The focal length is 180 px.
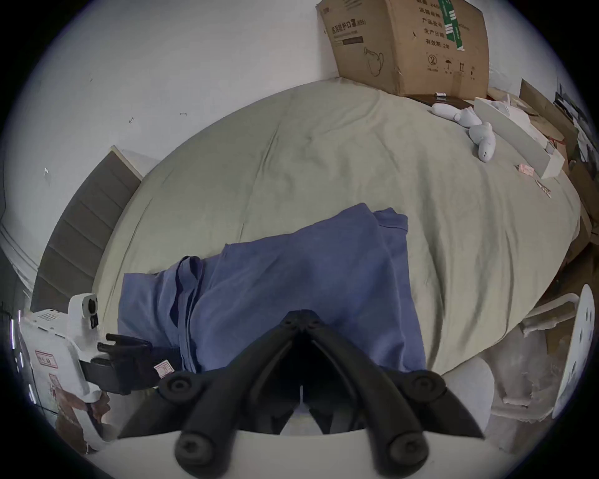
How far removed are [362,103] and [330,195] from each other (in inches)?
14.55

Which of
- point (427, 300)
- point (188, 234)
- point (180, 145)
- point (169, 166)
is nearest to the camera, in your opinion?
point (427, 300)

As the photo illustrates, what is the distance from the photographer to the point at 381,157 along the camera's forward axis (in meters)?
0.234

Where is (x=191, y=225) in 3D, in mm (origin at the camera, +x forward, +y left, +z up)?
(289, 199, 26)

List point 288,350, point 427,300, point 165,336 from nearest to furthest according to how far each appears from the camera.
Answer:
1. point 288,350
2. point 427,300
3. point 165,336

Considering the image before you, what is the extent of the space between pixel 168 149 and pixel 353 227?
1314mm

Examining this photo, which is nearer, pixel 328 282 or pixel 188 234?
pixel 328 282

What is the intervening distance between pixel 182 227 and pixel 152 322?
7.47 inches

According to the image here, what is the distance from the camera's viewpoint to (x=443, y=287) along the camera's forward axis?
0.122 m

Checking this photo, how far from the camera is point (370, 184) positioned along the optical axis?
21.2 cm

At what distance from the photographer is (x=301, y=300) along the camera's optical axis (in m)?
0.134

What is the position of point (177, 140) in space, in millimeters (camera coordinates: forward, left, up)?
(848, 786, 639)

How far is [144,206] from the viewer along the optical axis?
1.607ft

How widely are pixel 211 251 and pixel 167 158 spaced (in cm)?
101.0

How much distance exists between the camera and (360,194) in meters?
0.208

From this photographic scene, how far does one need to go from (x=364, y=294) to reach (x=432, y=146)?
287 millimetres

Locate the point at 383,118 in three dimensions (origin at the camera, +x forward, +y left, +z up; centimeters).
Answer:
(29.9, -18.3, 26.4)

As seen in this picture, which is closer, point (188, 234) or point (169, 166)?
point (188, 234)

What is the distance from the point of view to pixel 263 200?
0.256 metres

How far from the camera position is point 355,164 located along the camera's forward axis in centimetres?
24.0

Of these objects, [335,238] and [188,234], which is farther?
[188,234]

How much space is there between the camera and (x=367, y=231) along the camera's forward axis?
0.142m

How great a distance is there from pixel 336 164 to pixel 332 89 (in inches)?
22.17
